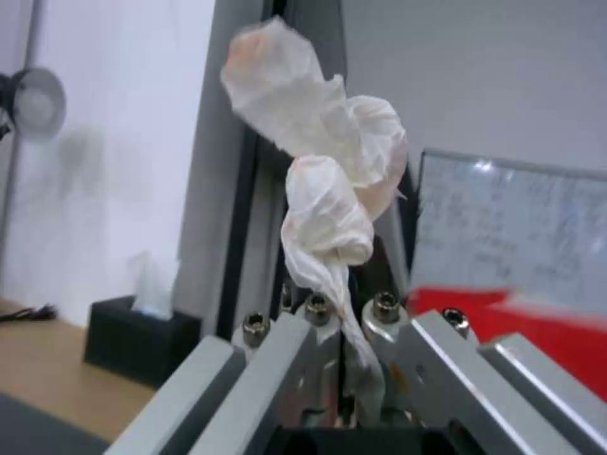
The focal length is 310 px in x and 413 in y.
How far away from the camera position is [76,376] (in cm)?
59.1

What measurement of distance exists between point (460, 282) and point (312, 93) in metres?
2.590

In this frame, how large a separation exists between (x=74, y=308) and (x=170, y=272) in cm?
33.5

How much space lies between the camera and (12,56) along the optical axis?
83.2cm

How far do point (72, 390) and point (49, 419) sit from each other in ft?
0.255

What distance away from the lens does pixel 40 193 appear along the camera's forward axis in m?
0.822

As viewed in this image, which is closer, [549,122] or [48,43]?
[48,43]

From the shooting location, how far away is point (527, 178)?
2300 millimetres

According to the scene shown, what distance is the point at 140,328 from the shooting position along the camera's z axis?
2.083 ft

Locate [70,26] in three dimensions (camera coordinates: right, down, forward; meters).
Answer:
(-0.634, -0.408, 0.817)

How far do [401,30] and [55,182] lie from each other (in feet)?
8.120

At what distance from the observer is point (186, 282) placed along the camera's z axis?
80.5cm

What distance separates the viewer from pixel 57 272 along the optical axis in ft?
2.639

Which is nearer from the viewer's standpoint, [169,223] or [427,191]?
[169,223]

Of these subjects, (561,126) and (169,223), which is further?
(561,126)

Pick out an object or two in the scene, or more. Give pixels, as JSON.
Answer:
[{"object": "crumpled white tissue", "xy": [329, 183]}]

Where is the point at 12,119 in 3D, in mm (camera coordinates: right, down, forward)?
(-685, -192, 709)

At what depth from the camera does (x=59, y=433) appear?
45.0cm
